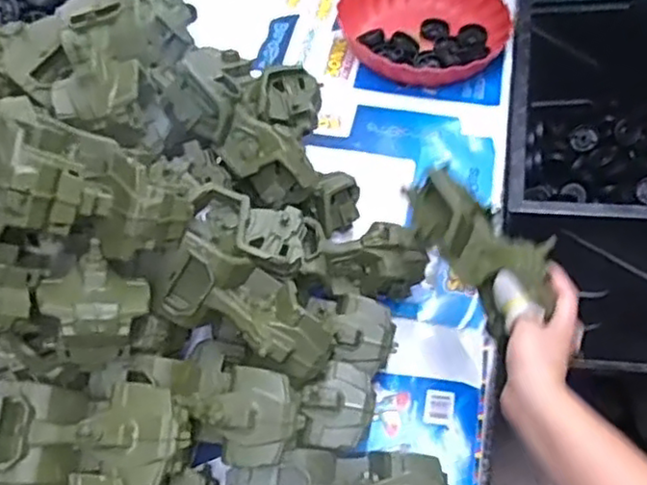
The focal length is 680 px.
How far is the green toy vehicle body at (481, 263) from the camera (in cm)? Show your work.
Endpoints: (434, 169), (548, 317)
True size ≈ 16.3 cm
Size in pixels = √((548 − 434)² + (317 − 169)²) = 187 px
Distance from the camera = focal length × true size ÷ size in pixels = 680 × 16.3 ÷ 187 = 59.3 cm
